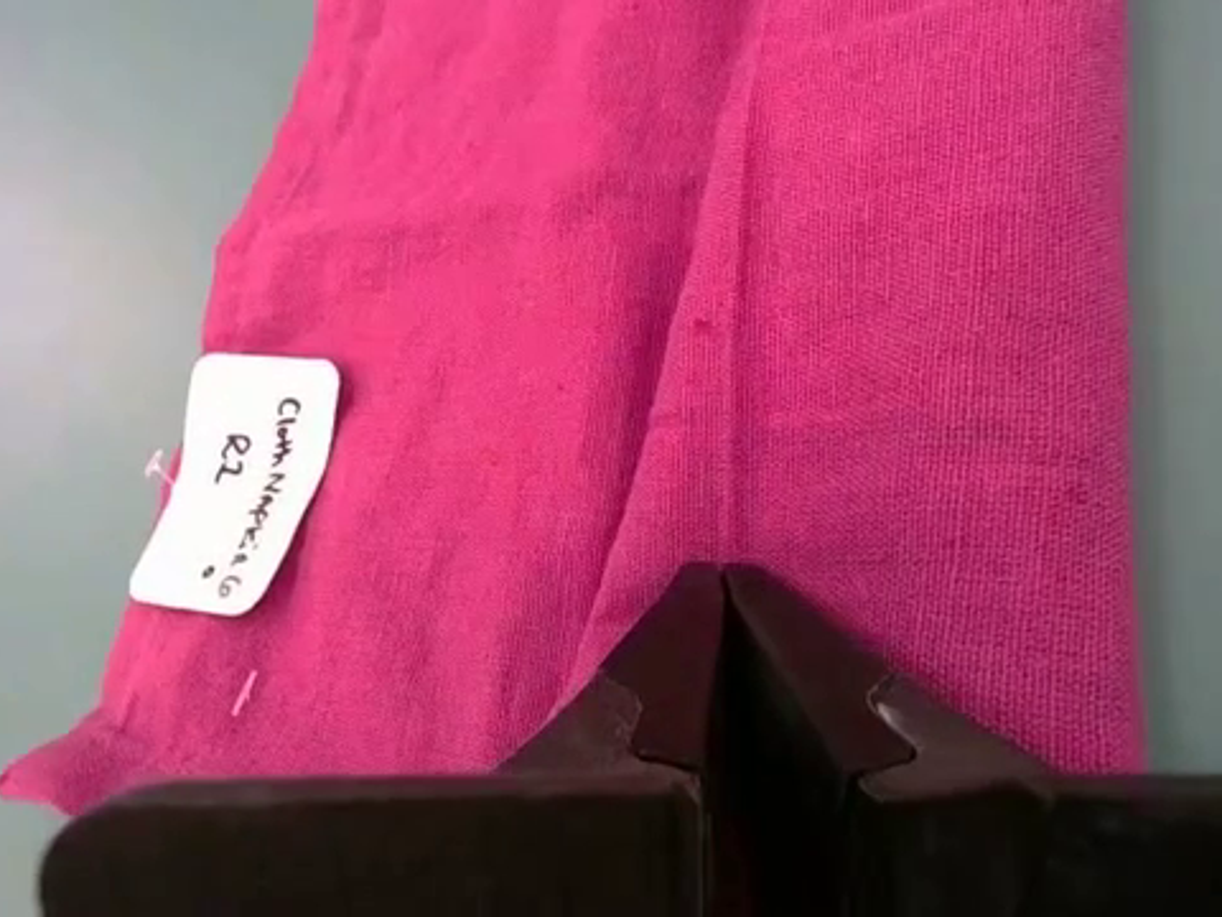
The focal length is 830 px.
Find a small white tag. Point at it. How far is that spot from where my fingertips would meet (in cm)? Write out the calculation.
Where the fingertips would meet: pixel (723, 610), depth ≈ 11.0 cm
Small white tag: pixel (235, 480), depth ≈ 16.2 cm
Ahead = object depth − fingertip depth = 16.2 − 11.0 = 5.2 cm
Right of the fingertips ≈ -9.1 cm
Down from the fingertips ≈ -1.6 cm
Straight-line distance = √(ahead² + right² + down²) = √(5.2² + (-9.1)² + (-1.6)²) = 10.6 cm
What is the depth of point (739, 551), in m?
0.119
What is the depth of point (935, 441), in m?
0.109
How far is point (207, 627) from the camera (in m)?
0.155
